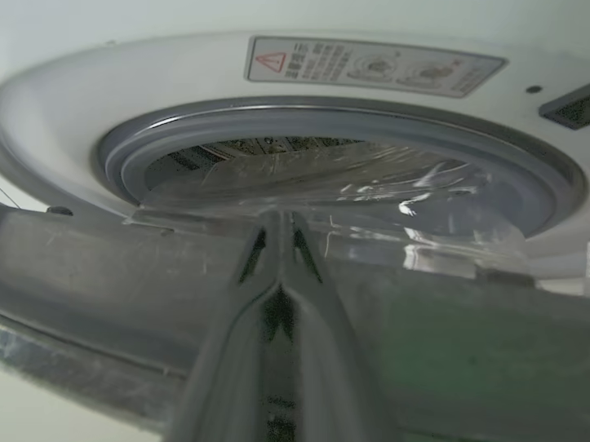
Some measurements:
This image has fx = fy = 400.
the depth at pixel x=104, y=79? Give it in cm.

14.8

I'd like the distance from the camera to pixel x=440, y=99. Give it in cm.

15.0

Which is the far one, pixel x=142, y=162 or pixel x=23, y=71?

pixel x=142, y=162

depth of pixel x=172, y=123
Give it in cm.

18.1

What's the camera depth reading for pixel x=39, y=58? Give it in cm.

12.4

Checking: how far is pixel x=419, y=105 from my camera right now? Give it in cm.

15.7

